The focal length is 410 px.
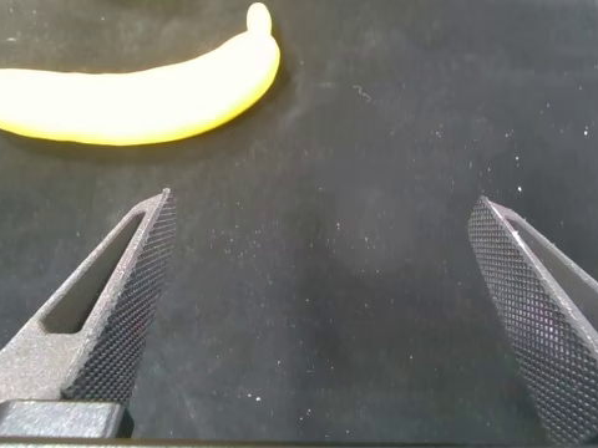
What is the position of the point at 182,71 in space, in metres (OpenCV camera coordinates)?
(-0.061, -0.080, 0.211)

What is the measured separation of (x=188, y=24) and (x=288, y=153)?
121 millimetres

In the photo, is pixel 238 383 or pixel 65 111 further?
pixel 65 111

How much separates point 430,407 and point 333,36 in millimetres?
222

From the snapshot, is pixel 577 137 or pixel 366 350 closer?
pixel 366 350

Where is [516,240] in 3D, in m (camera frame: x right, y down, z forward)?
(0.056, 0.004, 0.104)

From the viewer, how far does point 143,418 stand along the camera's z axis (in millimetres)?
173

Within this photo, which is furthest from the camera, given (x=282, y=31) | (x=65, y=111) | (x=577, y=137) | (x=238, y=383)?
(x=282, y=31)

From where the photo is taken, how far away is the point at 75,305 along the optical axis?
0.279 feet

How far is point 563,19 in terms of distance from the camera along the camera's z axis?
0.884ft

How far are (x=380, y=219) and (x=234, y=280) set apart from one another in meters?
0.081

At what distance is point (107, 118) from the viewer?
20.5 centimetres

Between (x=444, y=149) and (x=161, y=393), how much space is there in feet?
0.628

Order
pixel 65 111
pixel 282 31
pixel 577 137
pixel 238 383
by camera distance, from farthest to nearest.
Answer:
pixel 282 31 → pixel 577 137 → pixel 65 111 → pixel 238 383

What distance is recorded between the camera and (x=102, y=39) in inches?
10.29

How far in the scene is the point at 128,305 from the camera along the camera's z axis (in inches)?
3.60

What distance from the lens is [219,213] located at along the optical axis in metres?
0.212

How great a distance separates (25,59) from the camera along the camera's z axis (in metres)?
0.254

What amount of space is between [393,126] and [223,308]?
5.45 inches

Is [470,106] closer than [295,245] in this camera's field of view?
No

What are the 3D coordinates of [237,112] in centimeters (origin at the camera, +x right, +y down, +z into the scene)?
(-3.4, -6.1, 22.2)

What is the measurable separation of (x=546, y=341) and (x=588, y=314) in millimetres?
10

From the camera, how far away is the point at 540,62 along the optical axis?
25.4cm
